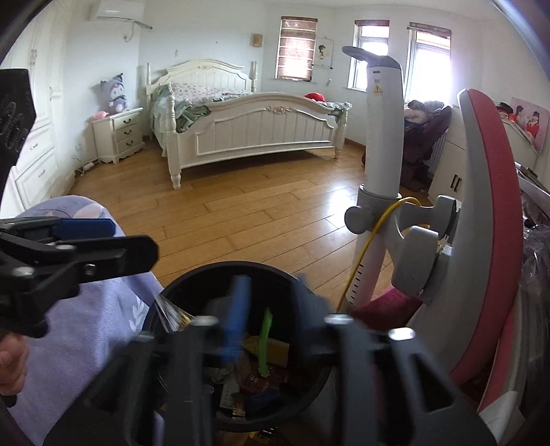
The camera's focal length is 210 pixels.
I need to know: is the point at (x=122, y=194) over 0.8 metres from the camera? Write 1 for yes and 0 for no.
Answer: 1
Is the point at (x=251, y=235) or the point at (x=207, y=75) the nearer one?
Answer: point at (x=251, y=235)
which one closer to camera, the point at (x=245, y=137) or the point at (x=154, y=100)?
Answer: point at (x=245, y=137)
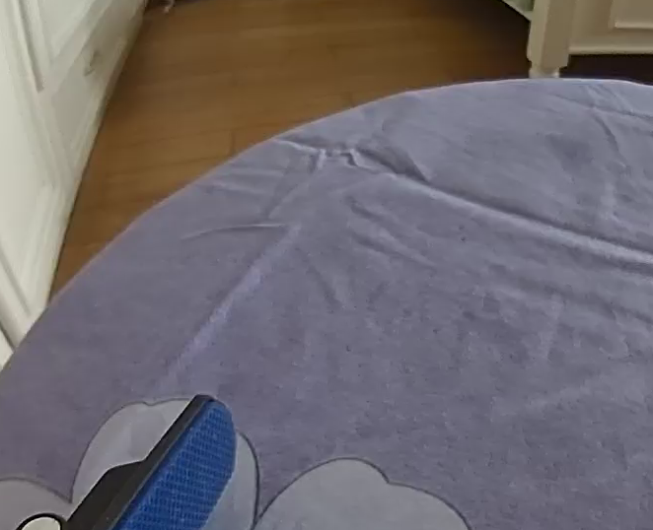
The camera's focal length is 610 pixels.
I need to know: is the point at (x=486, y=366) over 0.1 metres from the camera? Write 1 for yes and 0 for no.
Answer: 1
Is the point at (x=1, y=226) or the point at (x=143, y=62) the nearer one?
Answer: point at (x=1, y=226)
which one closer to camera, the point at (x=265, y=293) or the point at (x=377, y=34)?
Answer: point at (x=265, y=293)
